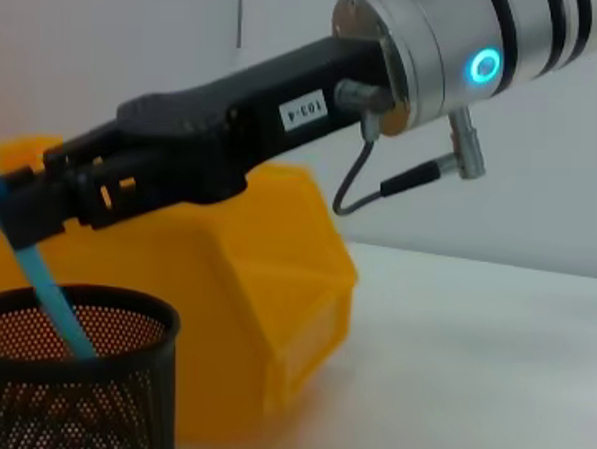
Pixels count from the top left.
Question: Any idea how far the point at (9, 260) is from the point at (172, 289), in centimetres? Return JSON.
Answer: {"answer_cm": 9.0}

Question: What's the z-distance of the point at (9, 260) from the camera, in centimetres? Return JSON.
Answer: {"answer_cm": 49.8}

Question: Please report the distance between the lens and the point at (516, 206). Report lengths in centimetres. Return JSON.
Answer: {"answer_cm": 85.0}

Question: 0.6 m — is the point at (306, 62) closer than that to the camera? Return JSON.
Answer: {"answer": true}

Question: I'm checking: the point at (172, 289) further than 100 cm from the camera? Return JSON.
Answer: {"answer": false}

